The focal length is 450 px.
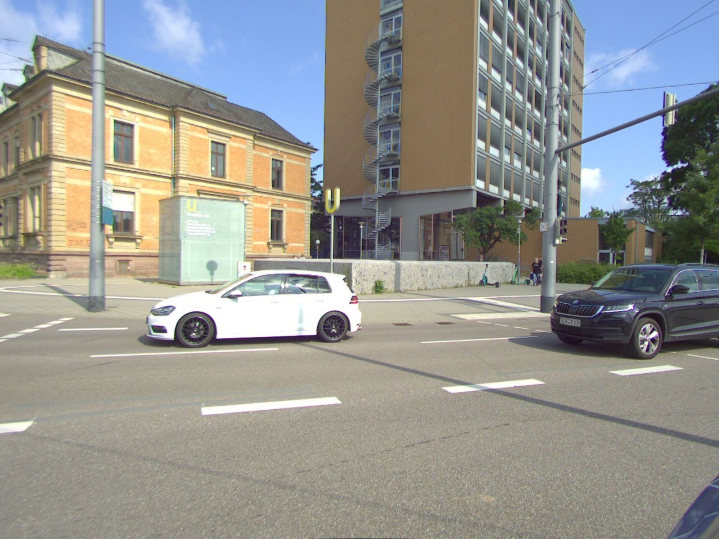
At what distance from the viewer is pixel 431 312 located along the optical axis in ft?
46.8

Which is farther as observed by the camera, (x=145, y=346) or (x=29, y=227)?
(x=29, y=227)

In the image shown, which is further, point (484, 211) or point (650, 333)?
point (484, 211)

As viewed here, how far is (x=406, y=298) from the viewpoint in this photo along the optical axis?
57.2 feet

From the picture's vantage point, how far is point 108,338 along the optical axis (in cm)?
866

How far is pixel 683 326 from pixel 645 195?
267ft

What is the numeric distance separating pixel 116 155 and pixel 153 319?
2386 cm

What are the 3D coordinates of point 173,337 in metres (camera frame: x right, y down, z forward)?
(-3.27, 1.16, 7.93)

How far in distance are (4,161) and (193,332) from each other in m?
33.8

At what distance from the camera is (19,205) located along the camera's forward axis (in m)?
27.2

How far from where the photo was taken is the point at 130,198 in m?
28.1

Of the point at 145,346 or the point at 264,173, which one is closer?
the point at 145,346

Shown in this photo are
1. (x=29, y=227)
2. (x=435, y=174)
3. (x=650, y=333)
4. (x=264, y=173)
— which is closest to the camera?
(x=650, y=333)

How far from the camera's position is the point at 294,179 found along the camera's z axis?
38673mm

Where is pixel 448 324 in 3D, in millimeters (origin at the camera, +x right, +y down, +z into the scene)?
(2412, 1434, 11998)

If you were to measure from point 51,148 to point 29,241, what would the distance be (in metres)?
5.65

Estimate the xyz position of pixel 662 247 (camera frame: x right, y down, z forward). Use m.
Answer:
(32.17, -2.26, 46.86)

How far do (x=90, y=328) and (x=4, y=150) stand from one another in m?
30.7

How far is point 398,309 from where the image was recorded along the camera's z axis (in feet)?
48.3

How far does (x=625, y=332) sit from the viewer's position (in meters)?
7.62

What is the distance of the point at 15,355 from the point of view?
276 inches

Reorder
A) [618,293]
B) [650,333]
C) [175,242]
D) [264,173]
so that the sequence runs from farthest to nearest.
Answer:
[264,173] → [175,242] → [618,293] → [650,333]

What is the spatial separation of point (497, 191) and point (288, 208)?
21.0 metres
